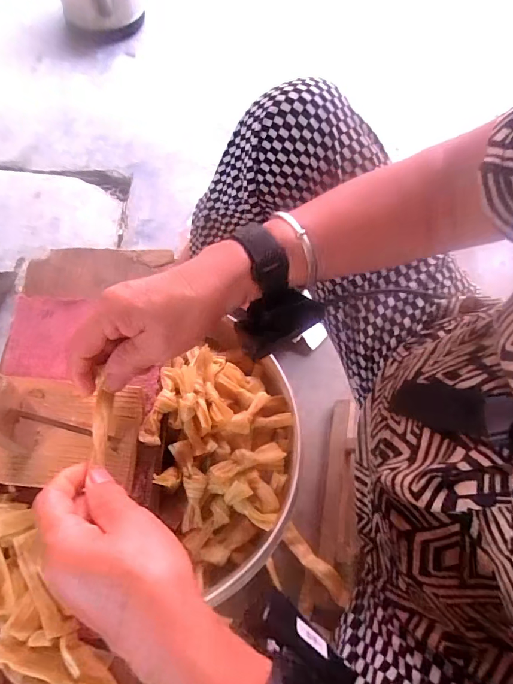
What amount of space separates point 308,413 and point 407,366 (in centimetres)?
37.4

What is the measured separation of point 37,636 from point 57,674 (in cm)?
3.0

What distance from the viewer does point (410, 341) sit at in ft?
1.395

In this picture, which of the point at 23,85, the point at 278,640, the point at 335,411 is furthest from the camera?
the point at 23,85

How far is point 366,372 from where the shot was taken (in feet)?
1.535

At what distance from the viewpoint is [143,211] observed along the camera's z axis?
2.891 feet

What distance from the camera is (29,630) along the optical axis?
0.288 m

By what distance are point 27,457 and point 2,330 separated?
53.0cm

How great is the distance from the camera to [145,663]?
0.673 ft

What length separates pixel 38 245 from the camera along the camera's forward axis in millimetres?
824

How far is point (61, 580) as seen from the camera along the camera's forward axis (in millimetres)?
220

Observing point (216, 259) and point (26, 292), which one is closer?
point (216, 259)

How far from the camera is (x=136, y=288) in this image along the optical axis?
0.277 m

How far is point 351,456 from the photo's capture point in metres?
0.697

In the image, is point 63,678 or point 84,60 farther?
point 84,60

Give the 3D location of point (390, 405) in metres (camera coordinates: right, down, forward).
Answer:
(0.112, 0.053, 0.366)

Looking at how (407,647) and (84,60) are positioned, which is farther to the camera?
(84,60)

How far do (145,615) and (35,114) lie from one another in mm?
1131

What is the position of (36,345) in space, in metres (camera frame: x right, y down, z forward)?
(-0.217, 0.003, 0.389)

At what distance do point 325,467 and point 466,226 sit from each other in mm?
473

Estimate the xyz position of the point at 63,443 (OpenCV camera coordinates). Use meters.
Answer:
(-0.164, 0.085, 0.340)

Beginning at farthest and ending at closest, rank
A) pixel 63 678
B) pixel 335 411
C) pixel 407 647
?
pixel 335 411 > pixel 407 647 > pixel 63 678

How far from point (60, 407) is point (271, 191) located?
304 millimetres
